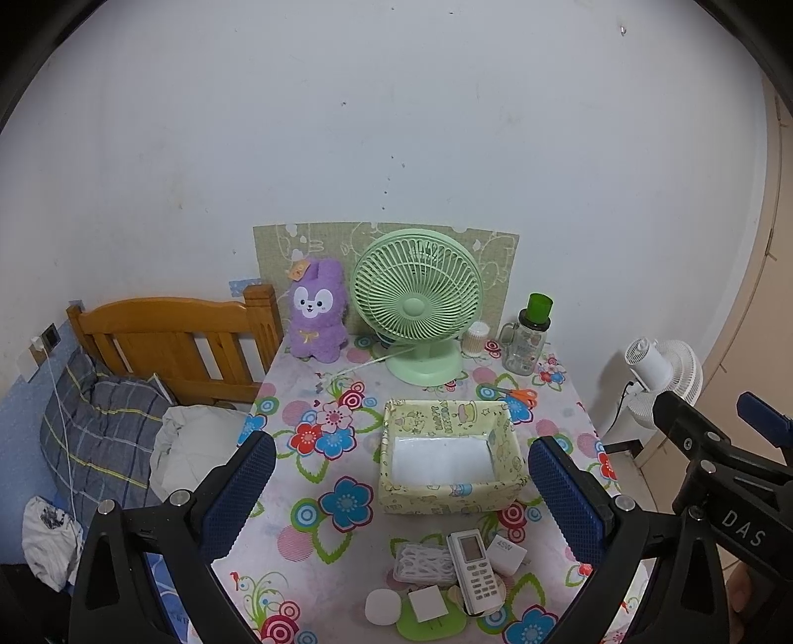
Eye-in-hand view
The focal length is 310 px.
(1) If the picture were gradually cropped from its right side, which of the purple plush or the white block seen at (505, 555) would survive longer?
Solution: the purple plush
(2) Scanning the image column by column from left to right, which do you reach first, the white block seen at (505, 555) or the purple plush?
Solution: the purple plush
